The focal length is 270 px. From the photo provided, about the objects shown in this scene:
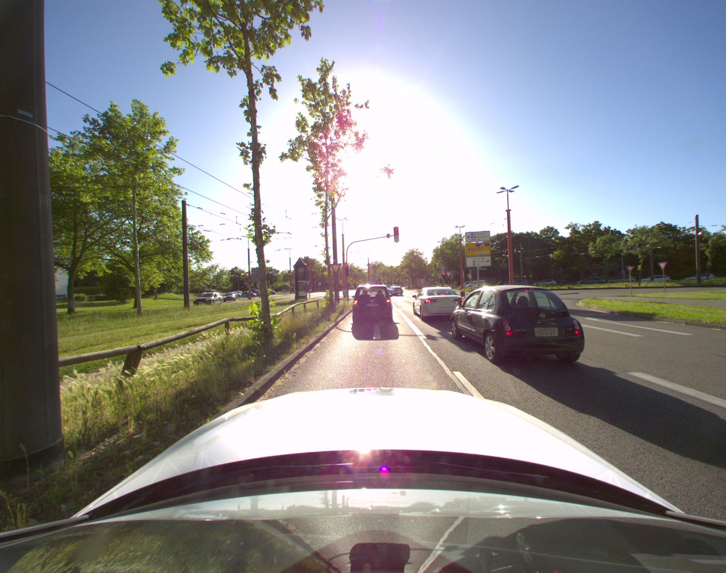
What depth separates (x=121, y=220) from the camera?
1139 inches

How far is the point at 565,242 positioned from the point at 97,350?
8085 cm

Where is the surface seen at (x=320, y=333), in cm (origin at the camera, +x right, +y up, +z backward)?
(-143, -146, -822)

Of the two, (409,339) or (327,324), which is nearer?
(409,339)

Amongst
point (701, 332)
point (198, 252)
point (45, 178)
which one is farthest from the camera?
point (198, 252)

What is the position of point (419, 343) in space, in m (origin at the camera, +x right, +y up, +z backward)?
(1.31, -1.50, -6.99)

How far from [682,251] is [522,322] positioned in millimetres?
73986

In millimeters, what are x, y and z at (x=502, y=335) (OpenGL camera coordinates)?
(2500, -931, -5060)

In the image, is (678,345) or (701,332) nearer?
(678,345)

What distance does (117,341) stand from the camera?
26.1 feet

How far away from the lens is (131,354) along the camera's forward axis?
3748 millimetres

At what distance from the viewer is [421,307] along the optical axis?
11.9 metres

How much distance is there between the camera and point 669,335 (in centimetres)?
743

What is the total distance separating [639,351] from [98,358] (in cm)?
1189

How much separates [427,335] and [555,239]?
7333 centimetres

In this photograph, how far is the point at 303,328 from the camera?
8.07 m

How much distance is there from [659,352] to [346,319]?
10.1 metres

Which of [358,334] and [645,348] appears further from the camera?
[358,334]

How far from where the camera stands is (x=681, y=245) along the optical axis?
51.7 meters

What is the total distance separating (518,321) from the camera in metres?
5.03

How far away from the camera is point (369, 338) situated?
797 cm

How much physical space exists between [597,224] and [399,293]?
55.0m

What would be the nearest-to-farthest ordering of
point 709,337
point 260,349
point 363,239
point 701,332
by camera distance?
1. point 260,349
2. point 709,337
3. point 701,332
4. point 363,239
